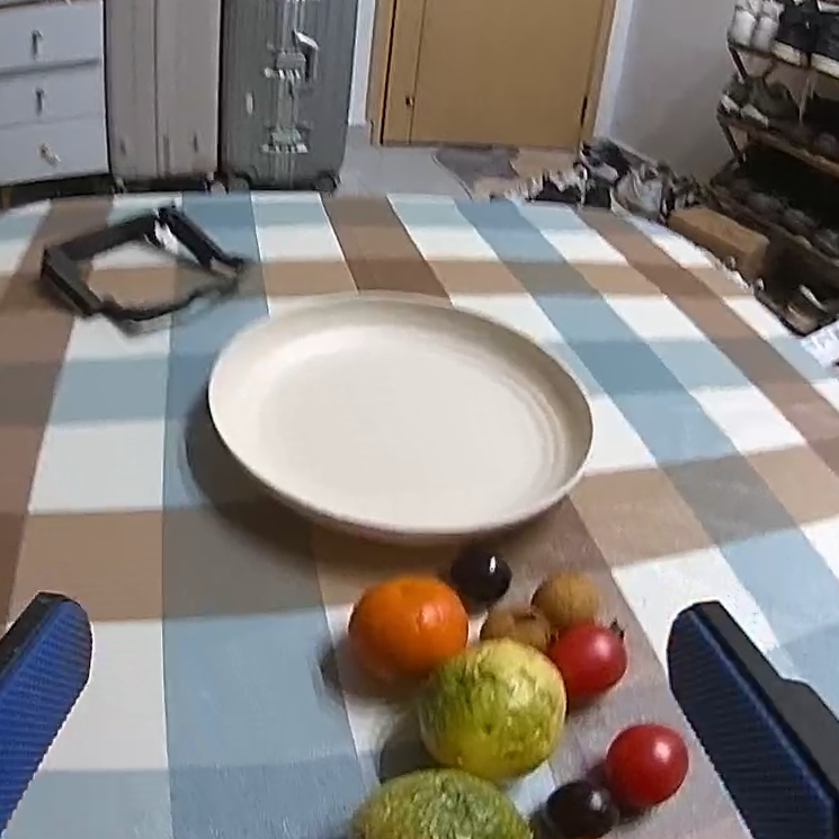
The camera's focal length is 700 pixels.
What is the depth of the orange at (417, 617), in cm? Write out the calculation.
Real span ≈ 4.3 cm
Opposite edges: (356, 661), (455, 591)
Span in pixels = sqrt((455 - 356)^2 + (661 - 591)^2) = 121 px
Depth = focal length * real span / span in pixels = 700 * 4.3 / 121 = 24.9 cm
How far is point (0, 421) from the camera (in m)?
0.34
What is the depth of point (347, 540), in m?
0.30
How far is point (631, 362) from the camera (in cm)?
45.0
